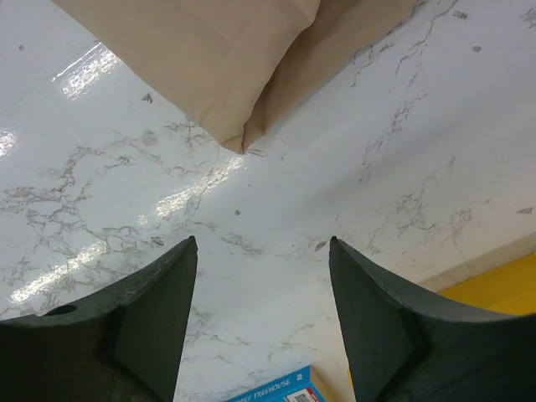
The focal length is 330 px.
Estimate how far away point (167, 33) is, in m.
0.20
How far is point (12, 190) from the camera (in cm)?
29.7
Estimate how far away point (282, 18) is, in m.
0.19
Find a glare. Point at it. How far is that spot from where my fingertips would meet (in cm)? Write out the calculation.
Where the fingertips would meet: at (262, 247), depth ≈ 14.9 cm
Glare: at (84, 71), depth ≈ 25.6 cm
Forward = object depth - fingertip depth = 25.6 - 14.9 = 10.7 cm
Right of the fingertips ≈ -14.2 cm
Down from the fingertips ≈ -12.3 cm
Distance = √(forward² + right² + down²) = √(10.7² + (-14.2)² + (-12.3)²) = 21.6 cm
